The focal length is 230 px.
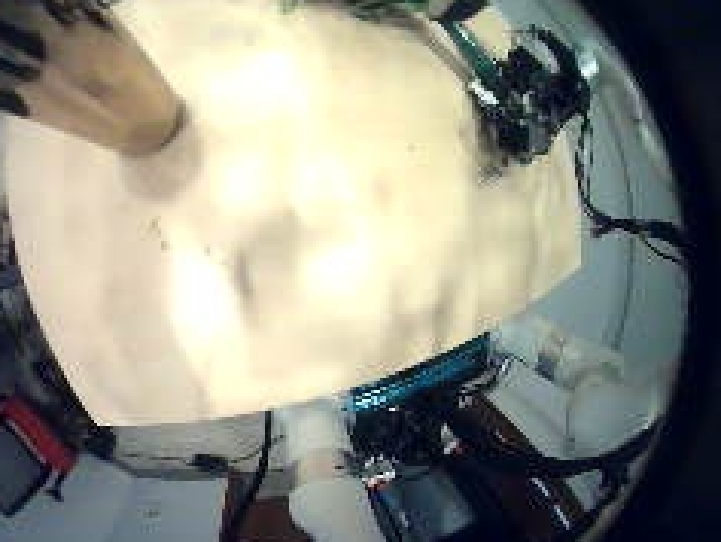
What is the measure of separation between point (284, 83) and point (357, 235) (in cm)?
20.6

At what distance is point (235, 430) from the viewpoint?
1.014 m

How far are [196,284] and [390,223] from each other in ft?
0.829

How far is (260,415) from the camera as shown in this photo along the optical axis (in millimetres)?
1051

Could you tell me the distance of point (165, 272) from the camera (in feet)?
0.652

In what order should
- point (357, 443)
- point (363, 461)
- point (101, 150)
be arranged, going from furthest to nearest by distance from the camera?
point (363, 461)
point (357, 443)
point (101, 150)

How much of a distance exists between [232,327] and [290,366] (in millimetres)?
97

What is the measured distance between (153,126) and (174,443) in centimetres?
174.4

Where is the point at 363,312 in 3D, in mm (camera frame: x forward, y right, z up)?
(307, 5, -54)

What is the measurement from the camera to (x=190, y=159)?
0.190 metres

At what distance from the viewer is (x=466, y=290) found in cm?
37.1

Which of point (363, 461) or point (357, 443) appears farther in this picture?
point (363, 461)

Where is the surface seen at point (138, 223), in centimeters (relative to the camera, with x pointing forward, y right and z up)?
(17.5, -24.8, 6.2)

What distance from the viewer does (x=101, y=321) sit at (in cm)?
16.6

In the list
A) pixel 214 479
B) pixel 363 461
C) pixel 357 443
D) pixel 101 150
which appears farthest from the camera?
pixel 214 479

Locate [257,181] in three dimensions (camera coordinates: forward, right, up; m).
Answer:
(0.225, -0.108, 0.103)

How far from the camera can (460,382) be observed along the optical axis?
1.602 feet

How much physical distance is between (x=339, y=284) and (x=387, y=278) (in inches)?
2.62

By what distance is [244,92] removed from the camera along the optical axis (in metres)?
0.200

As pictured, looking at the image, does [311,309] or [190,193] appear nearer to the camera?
[190,193]

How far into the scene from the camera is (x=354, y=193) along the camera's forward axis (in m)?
0.272

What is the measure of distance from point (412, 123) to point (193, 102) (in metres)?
0.276

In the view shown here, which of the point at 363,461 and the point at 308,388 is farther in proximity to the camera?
the point at 363,461
